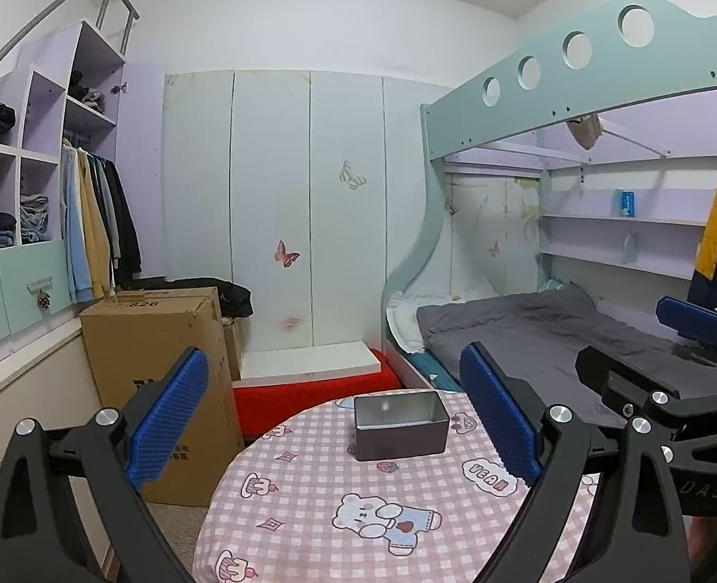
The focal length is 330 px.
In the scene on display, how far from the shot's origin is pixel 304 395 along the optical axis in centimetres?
136.5

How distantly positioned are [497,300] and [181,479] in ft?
5.37

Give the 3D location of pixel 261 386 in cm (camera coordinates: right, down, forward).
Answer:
(-41.2, 42.1, 135.7)

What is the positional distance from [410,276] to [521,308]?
624 mm

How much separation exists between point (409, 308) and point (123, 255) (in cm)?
140.5

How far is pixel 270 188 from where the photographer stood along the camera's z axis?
4.917ft

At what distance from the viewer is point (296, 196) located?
5.051ft

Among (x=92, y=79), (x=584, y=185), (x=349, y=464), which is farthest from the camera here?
(x=584, y=185)

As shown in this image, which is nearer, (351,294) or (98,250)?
(98,250)

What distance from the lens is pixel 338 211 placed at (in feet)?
5.28

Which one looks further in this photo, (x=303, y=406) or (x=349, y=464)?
(x=303, y=406)

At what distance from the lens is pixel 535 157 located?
180.5cm

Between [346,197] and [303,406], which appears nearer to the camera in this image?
[303,406]

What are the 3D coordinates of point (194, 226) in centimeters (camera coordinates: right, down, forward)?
(-79.1, -30.0, 143.5)

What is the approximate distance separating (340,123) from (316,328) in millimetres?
1066

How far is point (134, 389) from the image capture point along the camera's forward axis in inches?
33.43

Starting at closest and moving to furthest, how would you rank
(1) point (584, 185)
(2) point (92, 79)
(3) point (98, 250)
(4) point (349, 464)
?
1. (4) point (349, 464)
2. (3) point (98, 250)
3. (2) point (92, 79)
4. (1) point (584, 185)

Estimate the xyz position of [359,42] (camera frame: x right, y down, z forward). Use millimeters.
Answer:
(31, -1364, 1448)

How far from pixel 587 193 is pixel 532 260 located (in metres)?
0.60

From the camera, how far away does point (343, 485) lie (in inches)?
16.21

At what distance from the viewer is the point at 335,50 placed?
1.43 meters

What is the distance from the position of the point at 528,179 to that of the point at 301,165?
4.710ft

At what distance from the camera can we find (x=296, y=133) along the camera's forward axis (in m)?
1.47
